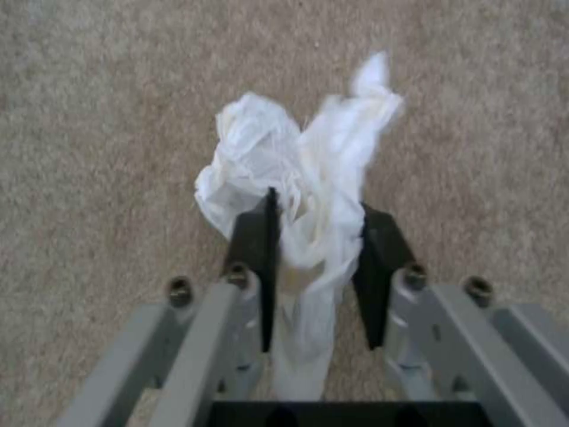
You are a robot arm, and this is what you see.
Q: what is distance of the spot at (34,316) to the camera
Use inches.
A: Maybe 4.7 inches.
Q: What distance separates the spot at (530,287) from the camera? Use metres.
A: Roughly 0.134 metres.
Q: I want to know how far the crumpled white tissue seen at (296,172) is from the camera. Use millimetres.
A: About 117 millimetres.
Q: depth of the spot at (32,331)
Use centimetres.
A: Roughly 11.8 centimetres.
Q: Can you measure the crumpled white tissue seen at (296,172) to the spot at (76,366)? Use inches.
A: Estimated: 4.3 inches.
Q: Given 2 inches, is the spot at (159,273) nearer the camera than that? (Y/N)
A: N
